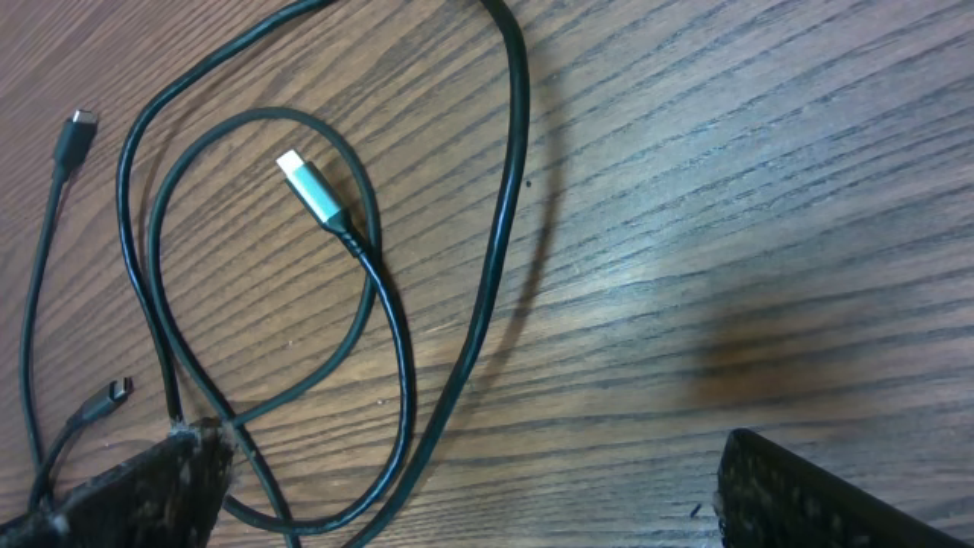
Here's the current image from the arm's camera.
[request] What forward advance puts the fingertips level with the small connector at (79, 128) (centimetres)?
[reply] 17.9cm
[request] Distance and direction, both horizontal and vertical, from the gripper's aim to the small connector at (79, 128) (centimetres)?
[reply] left: 20.3cm, then up: 3.5cm
